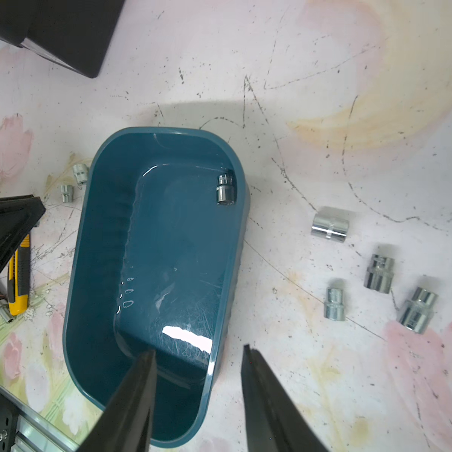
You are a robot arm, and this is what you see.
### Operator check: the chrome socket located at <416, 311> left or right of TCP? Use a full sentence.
Measured against the claw, the chrome socket located at <416, 311> lies right.

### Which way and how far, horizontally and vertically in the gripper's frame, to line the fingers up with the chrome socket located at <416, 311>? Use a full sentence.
The alignment correction needed for the chrome socket located at <416, 311> in the tool frame is 15.6 centimeters to the right and 4.6 centimeters down.

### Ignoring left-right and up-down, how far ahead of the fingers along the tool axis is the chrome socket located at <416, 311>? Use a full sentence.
In the gripper's forward direction, the gap from the tips to the chrome socket located at <416, 311> measures 7.3 centimeters.

